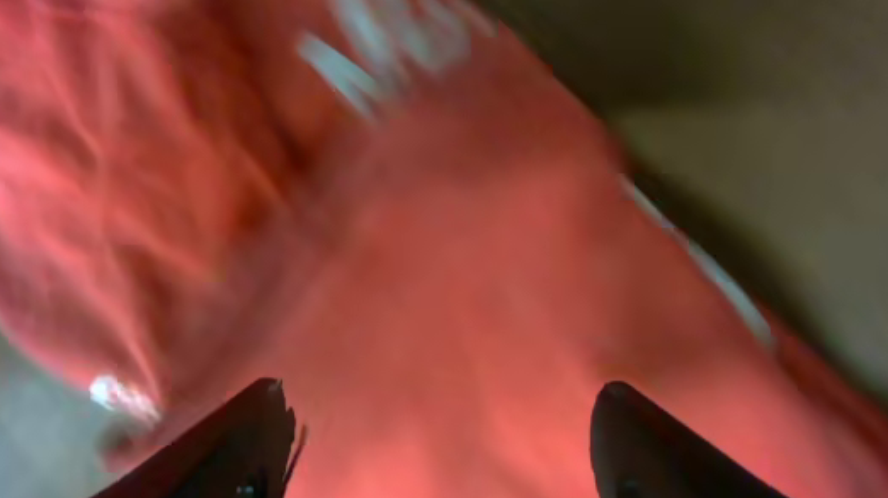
How far left or right should I steer the arm to line up with the red cloth @ (203, 235) (centimetres)?
left 7.8
From the camera, how far is the red cloth @ (203, 235) (centimetres)? Just the number.
18.1
